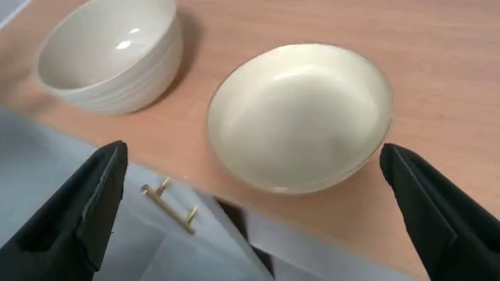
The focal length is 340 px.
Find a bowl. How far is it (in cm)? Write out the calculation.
Position in the image: (301, 105)
Edges: (207, 118), (390, 118)
Size in the image = 390 − 207 = 183 px
Actual size ≈ 15.2 cm
Depth = focal length × actual size / size in the image = 340 × 15.2 / 183 = 28.2 cm
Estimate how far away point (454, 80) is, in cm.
29.1
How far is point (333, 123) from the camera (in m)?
0.29
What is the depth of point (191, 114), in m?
0.34
